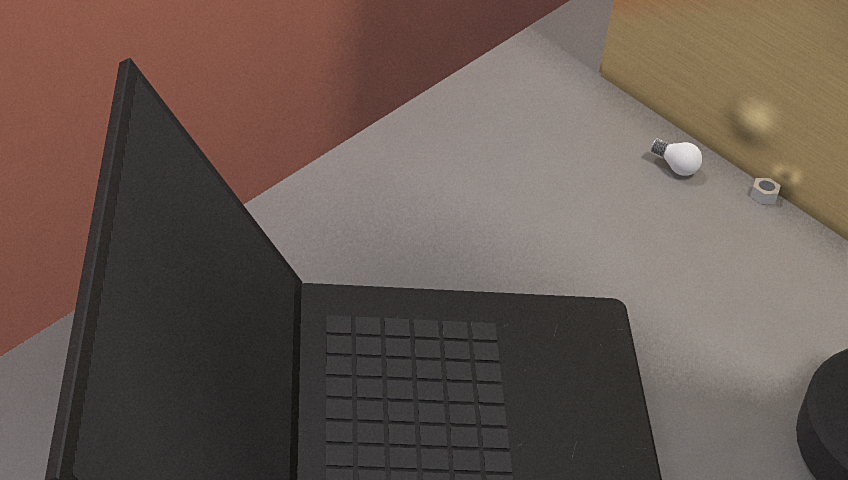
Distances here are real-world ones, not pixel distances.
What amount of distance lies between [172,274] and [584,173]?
42.5 centimetres

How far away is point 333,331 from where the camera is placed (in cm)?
104.3

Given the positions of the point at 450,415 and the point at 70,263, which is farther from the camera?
the point at 70,263

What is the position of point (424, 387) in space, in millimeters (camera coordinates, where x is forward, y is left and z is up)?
(1013, 0, -92)

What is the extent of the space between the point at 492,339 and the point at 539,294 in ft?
0.195

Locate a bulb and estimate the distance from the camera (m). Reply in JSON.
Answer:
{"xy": [679, 156], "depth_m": 1.220}

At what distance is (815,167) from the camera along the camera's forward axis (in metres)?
1.192

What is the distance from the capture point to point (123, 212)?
2.852 feet

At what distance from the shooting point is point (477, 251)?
114.1cm

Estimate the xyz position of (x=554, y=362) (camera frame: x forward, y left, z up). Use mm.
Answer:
(1044, -84, -79)

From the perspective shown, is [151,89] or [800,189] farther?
[800,189]

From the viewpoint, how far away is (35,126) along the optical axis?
126.4cm

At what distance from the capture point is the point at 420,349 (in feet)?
3.408

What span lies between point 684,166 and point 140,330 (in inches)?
20.70

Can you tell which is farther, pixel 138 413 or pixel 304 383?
pixel 304 383

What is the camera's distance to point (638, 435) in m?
1.002

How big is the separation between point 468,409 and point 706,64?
384 mm

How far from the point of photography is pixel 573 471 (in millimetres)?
973
